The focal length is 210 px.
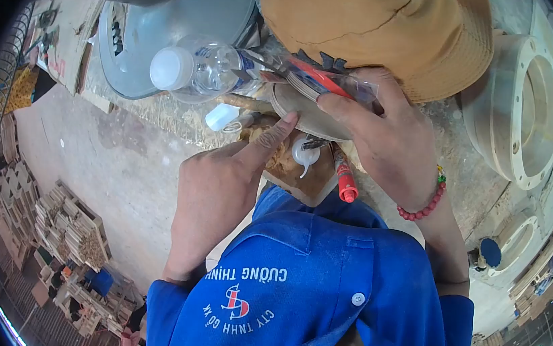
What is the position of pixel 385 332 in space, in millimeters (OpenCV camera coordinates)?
(88, 130, 114)

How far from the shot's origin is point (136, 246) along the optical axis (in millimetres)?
2016

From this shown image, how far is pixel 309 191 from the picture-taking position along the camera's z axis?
1.017 ft

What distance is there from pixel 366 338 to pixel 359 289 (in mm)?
46

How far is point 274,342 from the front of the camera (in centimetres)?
12.7

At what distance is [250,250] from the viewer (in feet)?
0.598

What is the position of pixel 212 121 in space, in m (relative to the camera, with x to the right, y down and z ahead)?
(-0.101, -0.081, 0.310)

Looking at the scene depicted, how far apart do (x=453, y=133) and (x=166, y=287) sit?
54.7cm

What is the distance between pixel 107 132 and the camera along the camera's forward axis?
130.7 cm

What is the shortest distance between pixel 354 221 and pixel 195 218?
0.747 ft

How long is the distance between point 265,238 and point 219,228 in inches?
1.69

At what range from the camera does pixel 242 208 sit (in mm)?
186

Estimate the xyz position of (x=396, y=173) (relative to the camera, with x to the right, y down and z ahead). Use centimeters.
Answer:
(9.3, -0.1, 14.2)

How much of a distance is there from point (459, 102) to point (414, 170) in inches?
11.55

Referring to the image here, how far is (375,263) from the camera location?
160 mm

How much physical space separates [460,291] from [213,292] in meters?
0.341

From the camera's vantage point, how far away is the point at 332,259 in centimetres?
17.0

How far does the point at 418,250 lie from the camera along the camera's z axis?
176 millimetres
